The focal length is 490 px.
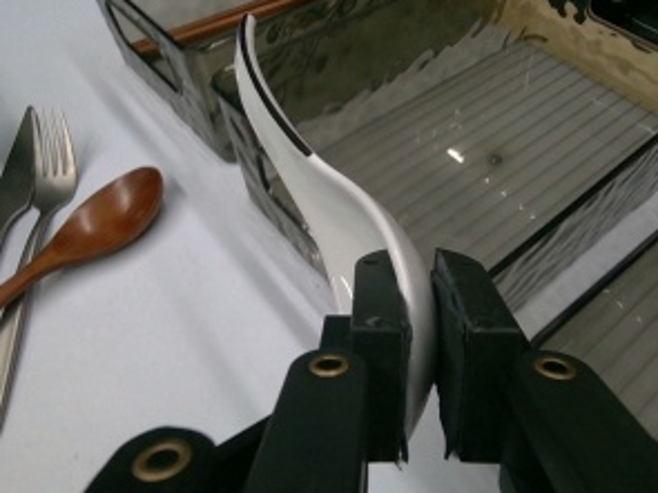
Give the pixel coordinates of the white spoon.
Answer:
(340,224)

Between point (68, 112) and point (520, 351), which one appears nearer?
point (520, 351)

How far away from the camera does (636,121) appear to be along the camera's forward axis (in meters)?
0.296

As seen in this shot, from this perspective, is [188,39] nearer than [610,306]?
No

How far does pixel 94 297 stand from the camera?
9.87 inches

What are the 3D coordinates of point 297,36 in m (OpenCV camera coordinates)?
(-0.015, -0.107, 0.250)

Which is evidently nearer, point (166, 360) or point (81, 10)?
point (166, 360)

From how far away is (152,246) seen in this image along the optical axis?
267mm

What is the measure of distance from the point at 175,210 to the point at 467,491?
206mm

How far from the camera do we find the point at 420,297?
0.295ft

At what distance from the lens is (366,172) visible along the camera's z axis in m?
0.287

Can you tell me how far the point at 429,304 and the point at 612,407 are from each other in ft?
0.125

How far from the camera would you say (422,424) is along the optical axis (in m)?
0.200

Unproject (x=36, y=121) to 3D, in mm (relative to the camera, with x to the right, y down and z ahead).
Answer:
(-191, -82, 334)

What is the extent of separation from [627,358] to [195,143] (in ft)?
0.878

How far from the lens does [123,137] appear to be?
12.65 inches

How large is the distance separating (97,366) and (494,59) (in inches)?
12.47

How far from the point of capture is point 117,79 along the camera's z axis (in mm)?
359
